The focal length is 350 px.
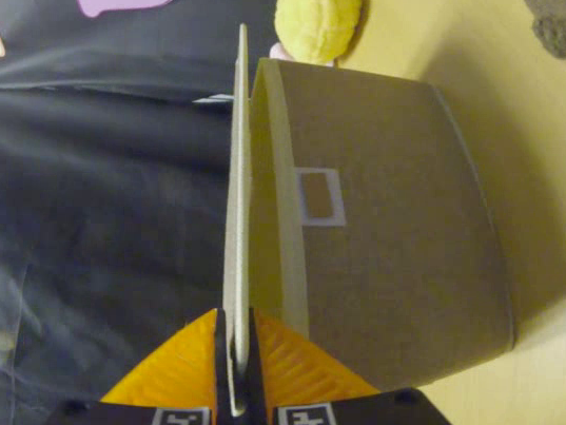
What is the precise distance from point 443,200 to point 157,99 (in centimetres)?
106.5

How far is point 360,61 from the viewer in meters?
0.42

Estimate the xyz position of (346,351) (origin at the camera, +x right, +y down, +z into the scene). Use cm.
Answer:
(3.1, 7.5, 14.9)

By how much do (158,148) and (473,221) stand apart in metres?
0.91

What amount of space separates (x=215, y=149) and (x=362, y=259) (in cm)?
87.1

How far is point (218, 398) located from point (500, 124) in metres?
0.26

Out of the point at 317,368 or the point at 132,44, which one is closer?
the point at 317,368

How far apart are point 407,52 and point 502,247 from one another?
0.25 metres

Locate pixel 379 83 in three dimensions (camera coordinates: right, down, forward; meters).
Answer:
(0.081, -0.114, 0.251)

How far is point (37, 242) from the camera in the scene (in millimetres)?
716

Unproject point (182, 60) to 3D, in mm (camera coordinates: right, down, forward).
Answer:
(-298, -533, 934)

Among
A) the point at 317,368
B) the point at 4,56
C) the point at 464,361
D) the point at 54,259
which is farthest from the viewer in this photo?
the point at 4,56

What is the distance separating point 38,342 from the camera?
59.4 cm

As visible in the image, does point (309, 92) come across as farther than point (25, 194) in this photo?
No

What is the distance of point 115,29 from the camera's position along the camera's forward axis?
2.587 ft

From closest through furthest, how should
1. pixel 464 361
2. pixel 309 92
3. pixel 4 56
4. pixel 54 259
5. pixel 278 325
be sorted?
pixel 278 325 → pixel 464 361 → pixel 309 92 → pixel 54 259 → pixel 4 56

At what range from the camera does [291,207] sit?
0.585 ft

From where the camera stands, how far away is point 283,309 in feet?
0.50

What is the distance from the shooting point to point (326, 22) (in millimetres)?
383

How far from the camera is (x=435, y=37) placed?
27.2 centimetres

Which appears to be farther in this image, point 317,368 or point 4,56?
point 4,56

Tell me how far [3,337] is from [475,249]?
3.000ft

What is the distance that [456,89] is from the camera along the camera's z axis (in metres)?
0.26
